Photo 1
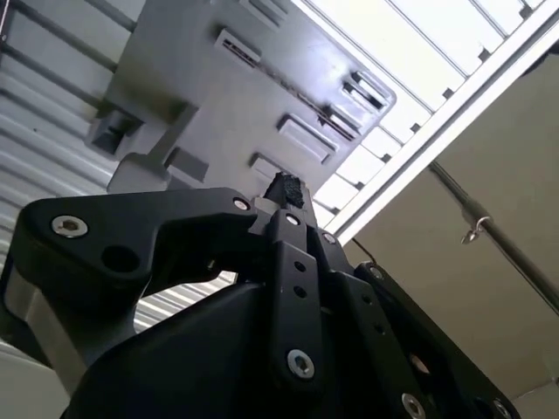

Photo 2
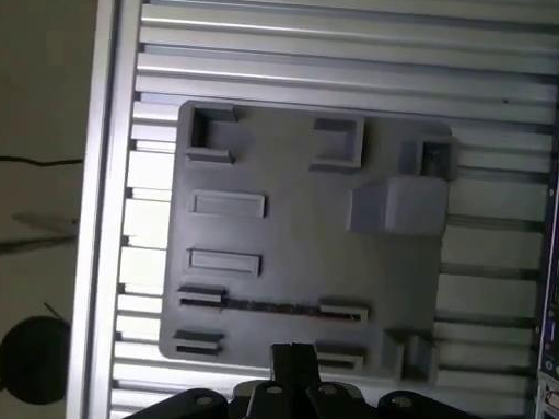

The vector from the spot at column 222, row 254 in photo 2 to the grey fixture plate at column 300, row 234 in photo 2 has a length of 2.5in.
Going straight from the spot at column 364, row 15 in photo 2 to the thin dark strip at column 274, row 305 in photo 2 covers 9.5in.
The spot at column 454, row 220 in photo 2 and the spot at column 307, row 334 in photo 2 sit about 5.8in from each other.
